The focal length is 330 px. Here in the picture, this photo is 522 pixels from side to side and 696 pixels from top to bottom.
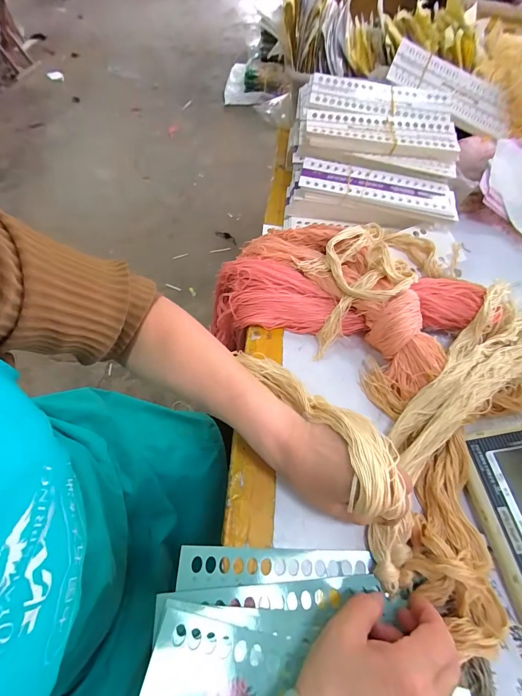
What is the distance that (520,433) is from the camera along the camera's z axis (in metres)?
0.35

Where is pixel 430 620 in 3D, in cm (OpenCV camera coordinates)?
(13.1, 21.0, 25.4)

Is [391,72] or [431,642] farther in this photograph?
[391,72]

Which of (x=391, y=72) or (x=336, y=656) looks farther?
(x=391, y=72)

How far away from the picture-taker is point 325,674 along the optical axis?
23.0 cm

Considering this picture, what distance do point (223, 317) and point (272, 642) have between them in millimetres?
367

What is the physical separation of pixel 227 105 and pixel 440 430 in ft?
8.80

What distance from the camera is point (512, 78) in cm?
62.0

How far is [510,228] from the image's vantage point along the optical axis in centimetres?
60.0

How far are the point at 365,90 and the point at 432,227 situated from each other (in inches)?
12.12

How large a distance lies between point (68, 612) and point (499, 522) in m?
0.39

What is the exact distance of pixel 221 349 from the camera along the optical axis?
335mm

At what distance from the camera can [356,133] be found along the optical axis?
1.795 feet

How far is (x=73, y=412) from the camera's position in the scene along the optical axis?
443 mm

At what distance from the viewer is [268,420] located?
313 millimetres

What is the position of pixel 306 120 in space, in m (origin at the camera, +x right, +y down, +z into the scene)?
(0.078, -0.394, 0.570)

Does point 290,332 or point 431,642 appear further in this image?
point 290,332

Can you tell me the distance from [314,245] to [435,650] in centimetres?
45.7

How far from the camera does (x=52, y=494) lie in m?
0.23

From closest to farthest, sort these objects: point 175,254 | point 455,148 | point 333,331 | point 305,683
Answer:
point 305,683, point 333,331, point 455,148, point 175,254

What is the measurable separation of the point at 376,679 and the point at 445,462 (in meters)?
0.20

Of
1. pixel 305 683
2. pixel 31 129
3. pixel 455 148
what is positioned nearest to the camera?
pixel 305 683

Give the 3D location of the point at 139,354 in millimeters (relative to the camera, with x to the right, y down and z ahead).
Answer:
(-118, 7, 319)
